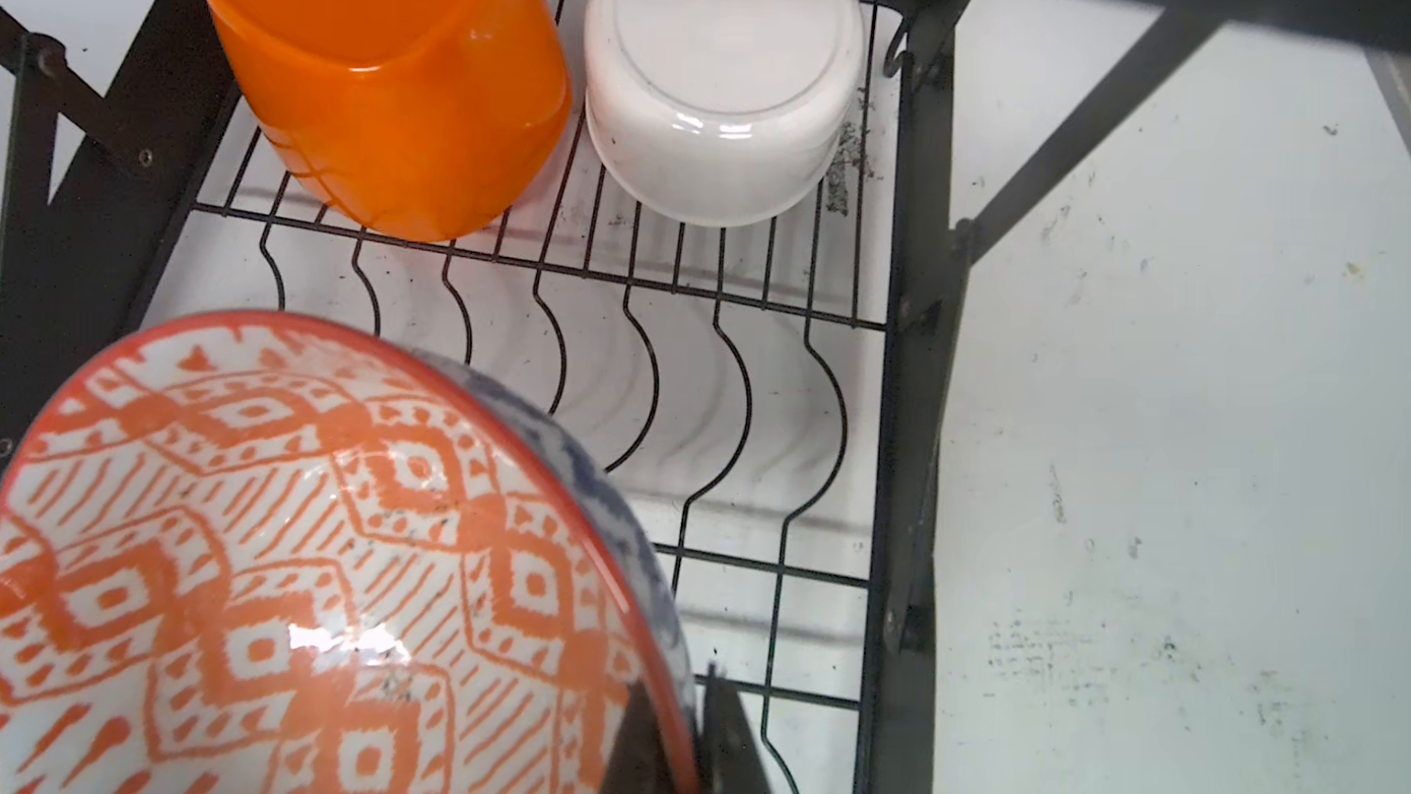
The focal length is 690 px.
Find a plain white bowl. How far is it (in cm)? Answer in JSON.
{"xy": [722, 74], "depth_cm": 23.4}
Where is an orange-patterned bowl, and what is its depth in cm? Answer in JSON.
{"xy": [304, 622], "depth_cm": 13.4}
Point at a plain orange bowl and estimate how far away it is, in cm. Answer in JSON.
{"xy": [390, 42], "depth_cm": 20.1}
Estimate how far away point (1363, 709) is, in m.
0.254
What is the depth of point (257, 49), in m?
0.203
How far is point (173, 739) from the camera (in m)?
0.122
